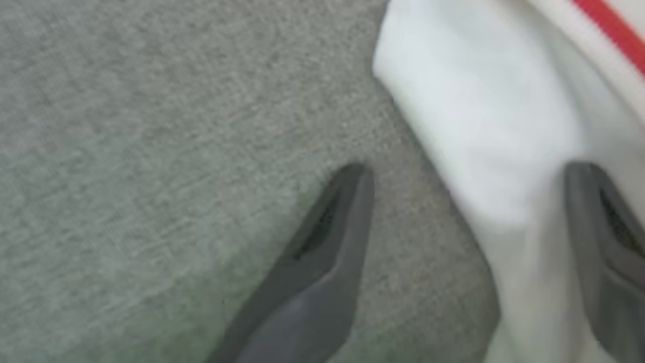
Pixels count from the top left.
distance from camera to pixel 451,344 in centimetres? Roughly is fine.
10 cm.

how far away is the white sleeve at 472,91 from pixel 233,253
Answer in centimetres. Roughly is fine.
5 cm.

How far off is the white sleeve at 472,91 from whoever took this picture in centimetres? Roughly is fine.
9 cm.

